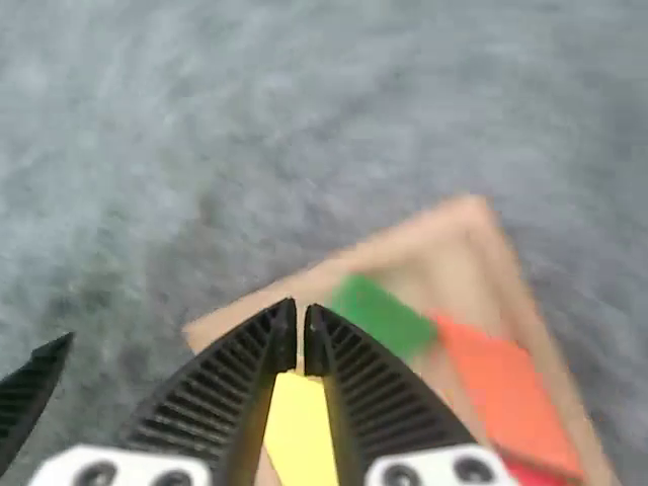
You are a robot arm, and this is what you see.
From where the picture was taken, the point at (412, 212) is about 17 centimetres away.
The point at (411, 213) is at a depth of 17 centimetres.
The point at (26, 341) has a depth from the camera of 18 centimetres.
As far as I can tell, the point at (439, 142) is 17 centimetres from the camera.
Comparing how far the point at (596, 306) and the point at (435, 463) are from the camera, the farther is the point at (596, 306).
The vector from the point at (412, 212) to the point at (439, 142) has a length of 3 centimetres.
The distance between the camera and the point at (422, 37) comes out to 17 centimetres.
